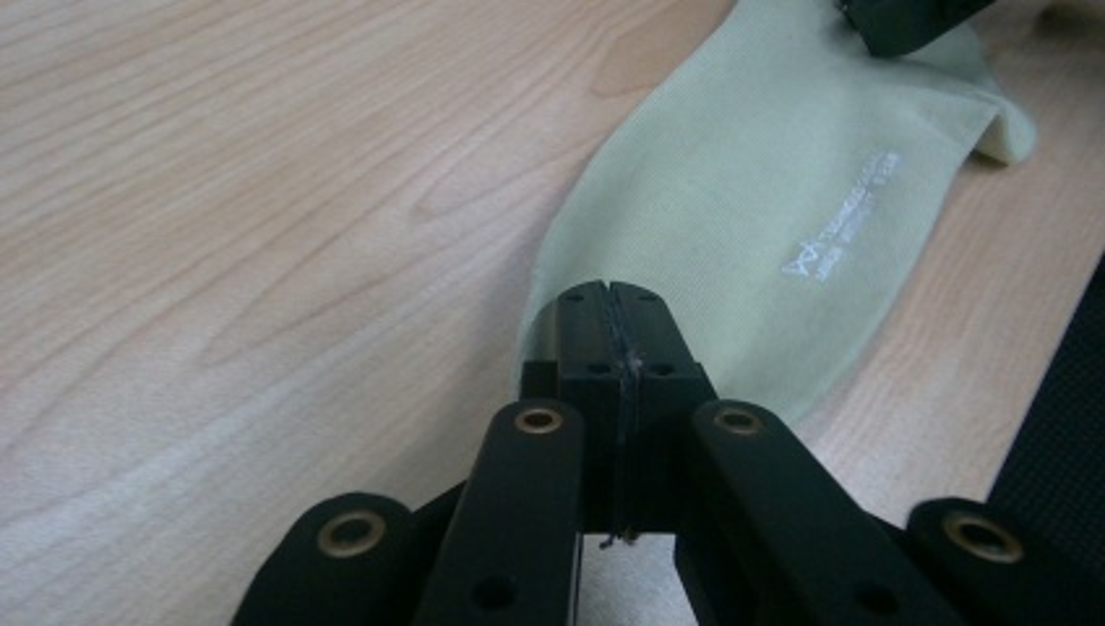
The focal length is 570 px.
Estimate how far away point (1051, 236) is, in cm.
15.3
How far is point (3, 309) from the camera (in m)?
0.099
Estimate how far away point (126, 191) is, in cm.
11.3
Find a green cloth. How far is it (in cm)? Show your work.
Pixel: (757, 196)
Edges: (642, 107), (887, 310)
Apparent size = sqrt((887 - 642)^2 + (310 - 107)^2) = 318 px
Real size: about 7.5 cm
Distance from the camera = focal length * real size / apparent size = 570 * 7.5 / 318 = 13.4 cm
